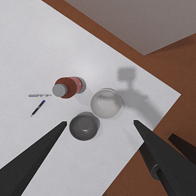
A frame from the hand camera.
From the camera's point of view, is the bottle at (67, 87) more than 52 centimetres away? No
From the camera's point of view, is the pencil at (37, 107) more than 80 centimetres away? No
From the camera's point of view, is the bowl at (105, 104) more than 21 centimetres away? Yes
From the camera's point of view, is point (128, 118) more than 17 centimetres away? Yes
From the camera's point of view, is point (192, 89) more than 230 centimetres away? No
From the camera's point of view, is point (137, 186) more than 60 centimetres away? Yes
